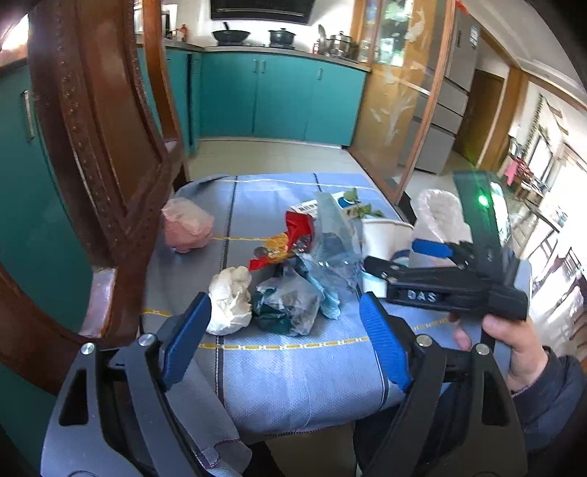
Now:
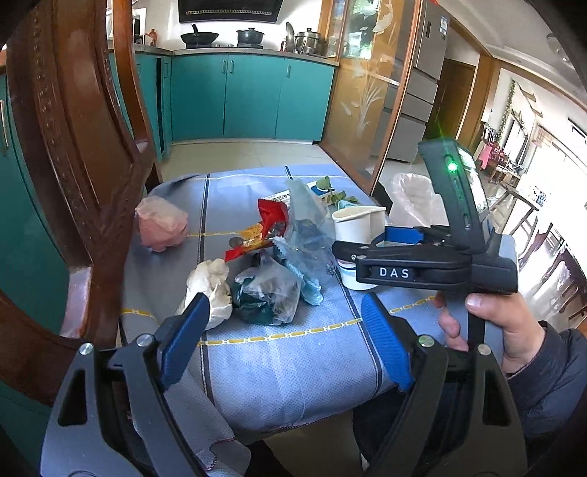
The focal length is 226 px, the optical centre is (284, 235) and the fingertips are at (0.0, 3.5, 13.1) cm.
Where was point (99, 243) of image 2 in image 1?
[124, 244]
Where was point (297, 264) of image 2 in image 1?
[319, 278]
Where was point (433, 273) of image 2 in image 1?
[456, 299]
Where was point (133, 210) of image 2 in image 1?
[159, 210]
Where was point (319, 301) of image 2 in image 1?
[336, 314]
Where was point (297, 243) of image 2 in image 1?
[322, 258]
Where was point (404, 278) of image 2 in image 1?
[431, 301]
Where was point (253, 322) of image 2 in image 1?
[270, 331]
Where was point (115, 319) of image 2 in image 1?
[136, 319]
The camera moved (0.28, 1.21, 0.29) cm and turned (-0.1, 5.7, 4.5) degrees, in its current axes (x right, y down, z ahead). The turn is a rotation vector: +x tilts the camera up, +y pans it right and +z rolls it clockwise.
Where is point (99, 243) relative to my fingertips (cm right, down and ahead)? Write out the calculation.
Match in image 1: (124, 244)
Lens distortion: too large to triangulate
Estimated depth ≈ 13.7 cm
Right of the camera ≈ -14.9 cm
Down from the camera ≈ 0.6 cm
Offset = (right, down, depth) − fingertips = (-14.9, 0.6, 13.7) − (0.0, 3.5, 13.1) = (-14.9, -2.9, 0.6) cm
Between the fingers? no
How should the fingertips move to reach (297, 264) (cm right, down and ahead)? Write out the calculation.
Match in image 1: (319, 278)
Lens distortion: too large to triangulate
Estimated depth ≈ 21.6 cm
Right of the camera = (x − centre x) × depth / focal length = (297 − 284) × 21.6 / 226 = 1.2 cm
Down from the camera = (y − centre y) × depth / focal length = (264 − 235) × 21.6 / 226 = 2.8 cm
Offset = (right, down, depth) − fingertips = (1.2, 2.8, 21.6) − (0.0, 3.5, 13.1) = (1.2, -0.7, 8.5) cm
Between the fingers? no
